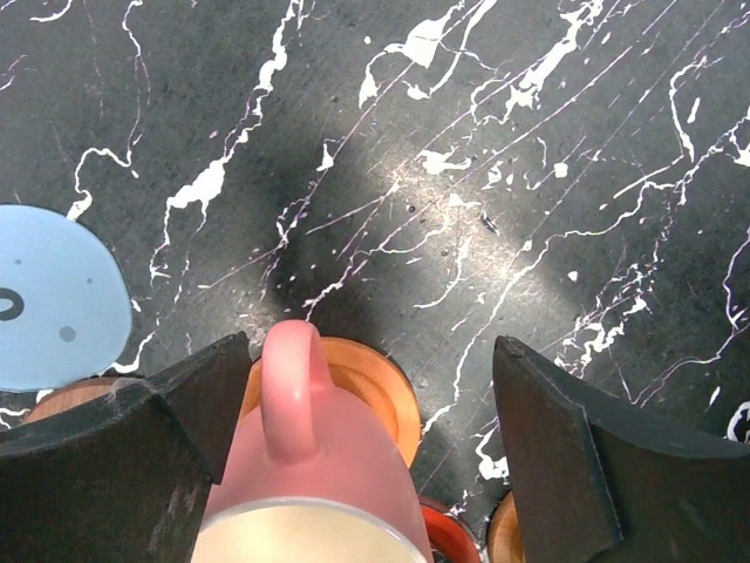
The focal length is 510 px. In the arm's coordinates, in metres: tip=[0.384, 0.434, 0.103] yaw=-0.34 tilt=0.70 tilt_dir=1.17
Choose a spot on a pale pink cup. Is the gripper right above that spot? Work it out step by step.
Pale pink cup: at (314, 450)
Spot straight below the gripper: (364, 293)
Gap right in the picture ≈ -0.014 m
Gap up in the picture ≈ -0.025 m
Picture right, in the arm's axes = (cos(yaw), sin(yaw)) = (cos(-0.34), sin(-0.34)) = (0.943, -0.333)
Picture up, in the arm's axes = (-sin(yaw), cos(yaw)) = (0.333, 0.943)
Move = gap right × picture right + gap up × picture up = -0.014 × (0.943, -0.333) + (-0.025) × (0.333, 0.943) = (-0.022, -0.019) m
Goal = tip + move = (0.384, 0.434) + (-0.022, -0.019) = (0.362, 0.415) m
Length of the move = √((-0.022)² + (-0.019)²) = 0.029 m
Lined up (within 0.02 m)? 0.029 ≥ 0.02, so no
